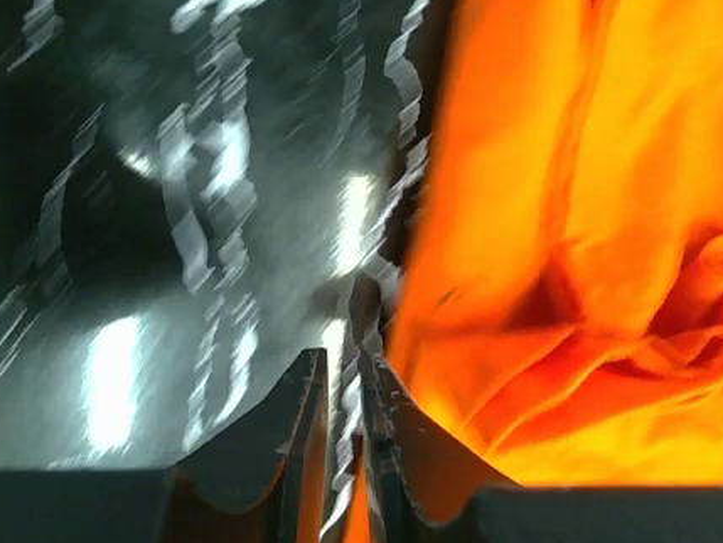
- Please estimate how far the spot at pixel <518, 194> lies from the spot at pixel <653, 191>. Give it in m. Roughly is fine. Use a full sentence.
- distance from the spot at pixel <518, 194> to the spot at pixel <653, 191> is roughly 0.06 meters
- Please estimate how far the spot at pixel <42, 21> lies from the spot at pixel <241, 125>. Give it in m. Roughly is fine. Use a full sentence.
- distance from the spot at pixel <42, 21> to the spot at pixel <241, 125> is roughly 0.05 meters
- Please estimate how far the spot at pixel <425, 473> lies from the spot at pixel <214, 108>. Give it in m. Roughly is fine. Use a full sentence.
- distance from the spot at pixel <425, 473> to the spot at pixel <214, 108> is roughly 0.11 meters
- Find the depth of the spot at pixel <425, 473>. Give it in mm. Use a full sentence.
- The camera sees the spot at pixel <425, 473> at a depth of 81 millimeters.
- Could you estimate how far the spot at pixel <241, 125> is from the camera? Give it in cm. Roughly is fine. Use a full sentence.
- From the lens, the spot at pixel <241, 125> is about 16 centimeters away.
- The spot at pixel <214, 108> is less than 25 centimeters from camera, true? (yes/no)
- Yes
